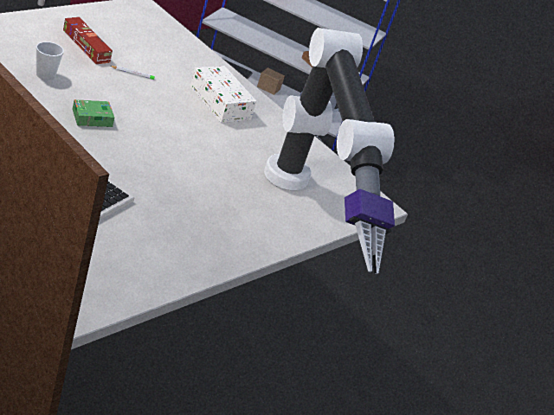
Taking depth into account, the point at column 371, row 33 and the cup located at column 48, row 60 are 5 feet apart.
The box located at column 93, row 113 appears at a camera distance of 8 feet.
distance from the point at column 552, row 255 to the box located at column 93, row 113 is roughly 7 feet
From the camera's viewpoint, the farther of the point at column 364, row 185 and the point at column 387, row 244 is the point at column 387, row 244.
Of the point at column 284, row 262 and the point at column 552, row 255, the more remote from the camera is the point at column 552, row 255.
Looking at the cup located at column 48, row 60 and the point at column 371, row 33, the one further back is the point at column 371, row 33.
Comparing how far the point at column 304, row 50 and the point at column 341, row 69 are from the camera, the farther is the point at column 304, row 50.
